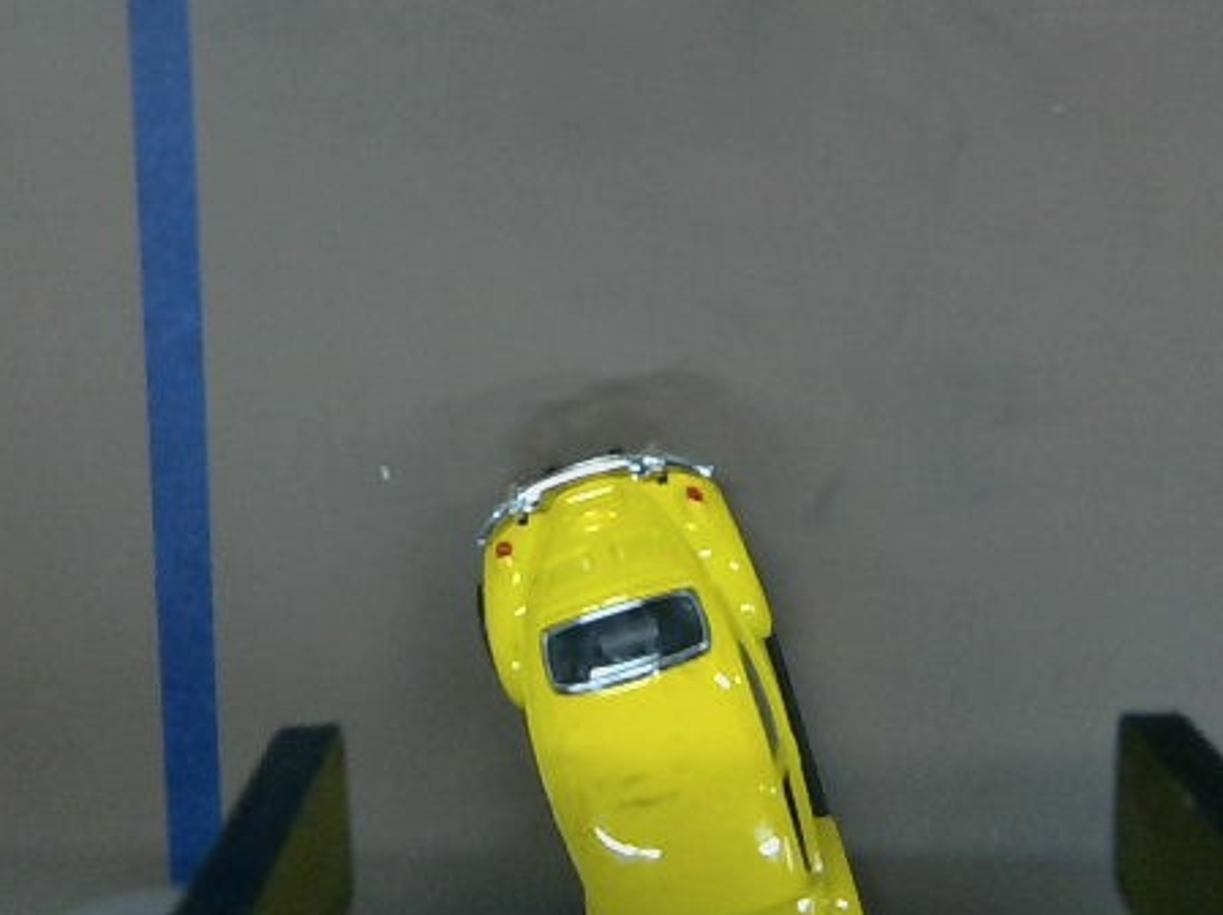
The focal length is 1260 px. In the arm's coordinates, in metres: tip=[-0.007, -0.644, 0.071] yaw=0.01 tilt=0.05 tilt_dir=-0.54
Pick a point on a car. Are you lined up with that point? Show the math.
Car: pixel (627, 619)
Going straight down, the gripper lands at: (697, 639)
Error right in the image ≈ -0.011 m
Error up in the image ≈ 0.003 m
Image right, in the arm's axes = (cos(yaw), sin(yaw)) = (cos(0.01), sin(0.01)) = (1.000, 0.010)
Image up, in the arm's axes = (-sin(yaw), cos(yaw)) = (-0.010, 1.000)
Move = error right × image right + error up × image up = -0.011 × (1.000, 0.010) + 0.003 × (-0.010, 1.000) = (-0.011, 0.003) m
Target = tip + move = (-0.007, -0.644) + (-0.011, 0.003) = (-0.018, -0.641) m
Distance to move = √((-0.011)² + 0.003²) = 0.011 m
Lined up (within 0.02 m)? 0.011 < 0.02, so yes
